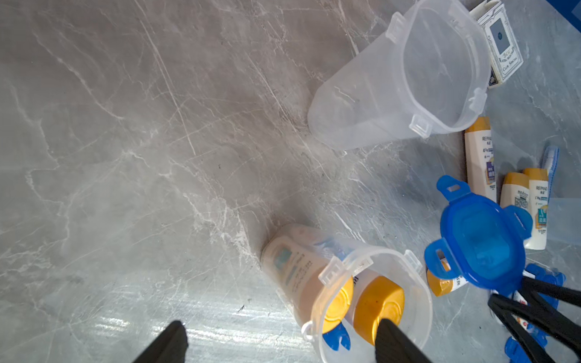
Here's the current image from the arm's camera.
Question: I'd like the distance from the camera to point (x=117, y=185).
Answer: 21.5cm

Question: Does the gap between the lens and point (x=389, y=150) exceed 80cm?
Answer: No

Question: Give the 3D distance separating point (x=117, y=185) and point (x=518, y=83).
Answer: 57.8cm

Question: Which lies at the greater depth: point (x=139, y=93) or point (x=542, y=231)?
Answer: Point (x=542, y=231)

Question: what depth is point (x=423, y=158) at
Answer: 34.7cm

